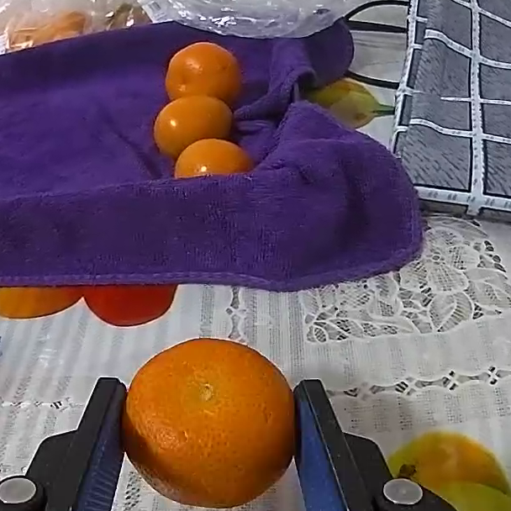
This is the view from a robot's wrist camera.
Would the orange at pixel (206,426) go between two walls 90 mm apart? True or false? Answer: true
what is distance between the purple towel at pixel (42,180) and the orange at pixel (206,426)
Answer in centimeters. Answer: 20.2 cm
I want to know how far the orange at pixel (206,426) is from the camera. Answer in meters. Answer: 0.101 m
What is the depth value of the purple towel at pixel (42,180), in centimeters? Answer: 26.6 cm
